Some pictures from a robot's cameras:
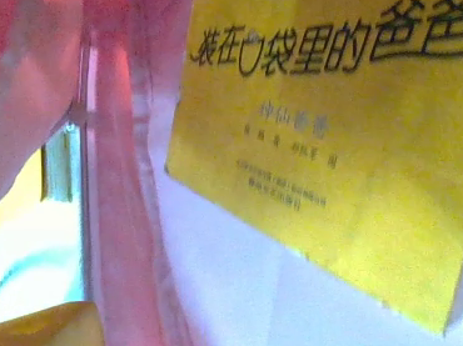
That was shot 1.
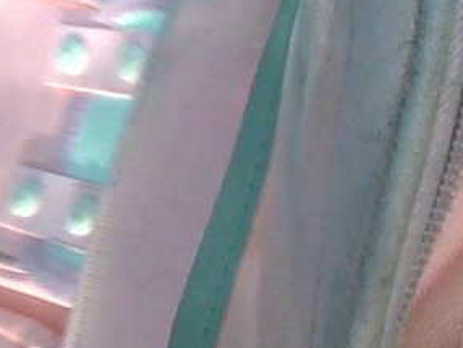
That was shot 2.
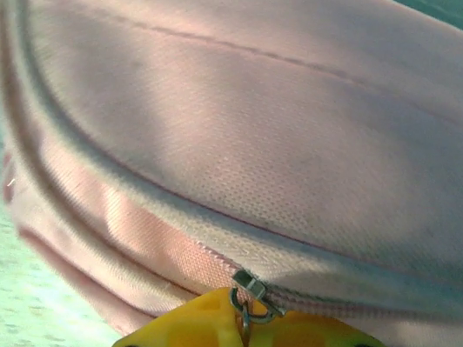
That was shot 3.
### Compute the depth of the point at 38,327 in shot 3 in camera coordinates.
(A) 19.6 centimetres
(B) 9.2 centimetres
A

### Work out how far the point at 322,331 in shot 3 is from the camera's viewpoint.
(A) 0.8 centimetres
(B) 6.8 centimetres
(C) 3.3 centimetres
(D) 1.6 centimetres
B

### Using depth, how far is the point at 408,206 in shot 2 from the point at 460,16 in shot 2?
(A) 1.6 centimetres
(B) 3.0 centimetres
B

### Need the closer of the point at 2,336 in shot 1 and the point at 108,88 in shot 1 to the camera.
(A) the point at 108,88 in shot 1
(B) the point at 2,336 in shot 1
B

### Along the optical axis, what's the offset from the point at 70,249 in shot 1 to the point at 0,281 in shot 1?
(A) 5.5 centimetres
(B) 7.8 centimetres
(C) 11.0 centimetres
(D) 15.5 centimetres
C

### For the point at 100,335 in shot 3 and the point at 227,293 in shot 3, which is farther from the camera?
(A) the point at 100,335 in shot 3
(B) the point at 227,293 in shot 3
A

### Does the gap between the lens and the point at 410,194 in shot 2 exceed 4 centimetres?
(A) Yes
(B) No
A

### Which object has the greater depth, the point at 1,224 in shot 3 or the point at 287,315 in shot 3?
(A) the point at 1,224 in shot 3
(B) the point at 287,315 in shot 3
A

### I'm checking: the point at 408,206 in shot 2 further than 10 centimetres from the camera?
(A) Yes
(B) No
B

